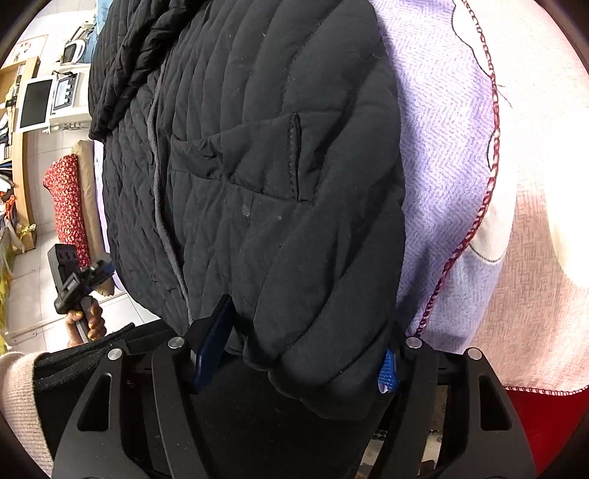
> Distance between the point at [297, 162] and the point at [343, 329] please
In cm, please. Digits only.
6.5
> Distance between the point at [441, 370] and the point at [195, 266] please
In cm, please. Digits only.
15.8
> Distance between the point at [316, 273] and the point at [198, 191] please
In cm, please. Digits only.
10.1
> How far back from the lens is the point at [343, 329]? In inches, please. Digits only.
3.1
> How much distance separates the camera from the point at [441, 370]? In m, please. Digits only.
0.061
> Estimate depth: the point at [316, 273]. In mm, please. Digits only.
77
